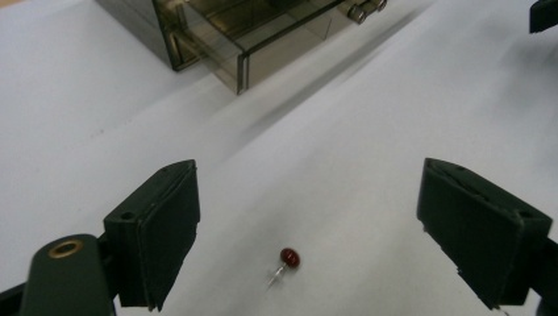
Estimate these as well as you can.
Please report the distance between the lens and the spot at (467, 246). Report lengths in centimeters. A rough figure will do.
The spot at (467, 246) lies at roughly 7 centimeters from the camera.
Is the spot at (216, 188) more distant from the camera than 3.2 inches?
Yep
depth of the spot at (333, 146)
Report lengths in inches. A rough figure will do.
The depth of the spot at (333, 146) is 8 inches.
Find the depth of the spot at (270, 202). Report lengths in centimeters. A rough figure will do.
In camera coordinates, the spot at (270, 202) has a depth of 17 centimeters.
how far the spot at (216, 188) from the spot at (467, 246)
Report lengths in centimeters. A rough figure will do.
In the real scene, the spot at (216, 188) and the spot at (467, 246) are separated by 13 centimeters, point to point.
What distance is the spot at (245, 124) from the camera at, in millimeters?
The estimated depth of the spot at (245, 124) from the camera is 198 millimeters.
